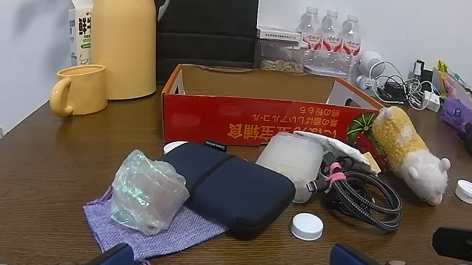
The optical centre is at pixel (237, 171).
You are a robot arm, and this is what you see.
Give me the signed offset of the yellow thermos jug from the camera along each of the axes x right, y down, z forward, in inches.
-7.8, -10.8, 20.7
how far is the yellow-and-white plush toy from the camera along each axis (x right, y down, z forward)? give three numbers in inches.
8.6, -0.7, 13.5
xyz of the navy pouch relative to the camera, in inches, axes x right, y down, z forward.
0.1, 0.6, 10.5
